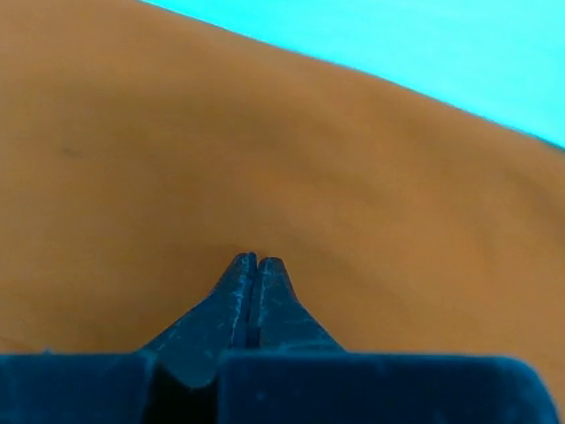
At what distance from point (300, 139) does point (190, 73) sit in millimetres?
38

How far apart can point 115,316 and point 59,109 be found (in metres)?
0.06

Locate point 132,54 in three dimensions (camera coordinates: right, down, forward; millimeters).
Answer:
(-45, -47, 158)

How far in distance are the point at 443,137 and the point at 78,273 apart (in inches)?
4.52

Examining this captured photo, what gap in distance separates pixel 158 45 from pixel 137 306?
0.255 ft

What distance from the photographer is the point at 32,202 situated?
15.1 cm

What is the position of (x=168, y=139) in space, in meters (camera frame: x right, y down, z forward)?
(-0.034, -0.022, 0.157)

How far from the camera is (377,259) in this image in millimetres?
159

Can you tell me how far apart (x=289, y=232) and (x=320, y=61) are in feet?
0.17

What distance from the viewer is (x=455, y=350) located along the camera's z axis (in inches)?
6.38

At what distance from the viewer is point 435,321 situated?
0.16 m

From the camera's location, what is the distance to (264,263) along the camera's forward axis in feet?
0.45

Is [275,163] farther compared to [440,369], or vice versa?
[275,163]

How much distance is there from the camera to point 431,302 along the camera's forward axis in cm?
16.1

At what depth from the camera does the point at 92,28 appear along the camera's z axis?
0.517ft

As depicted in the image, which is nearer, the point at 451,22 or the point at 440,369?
the point at 440,369

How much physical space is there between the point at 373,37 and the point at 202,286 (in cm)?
9.0

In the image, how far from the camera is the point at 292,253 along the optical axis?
15.8 cm

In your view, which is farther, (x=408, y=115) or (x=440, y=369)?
(x=408, y=115)

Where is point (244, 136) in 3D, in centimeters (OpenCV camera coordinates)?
(-1.1, -2.2, 15.8)

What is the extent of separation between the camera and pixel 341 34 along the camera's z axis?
0.16 m
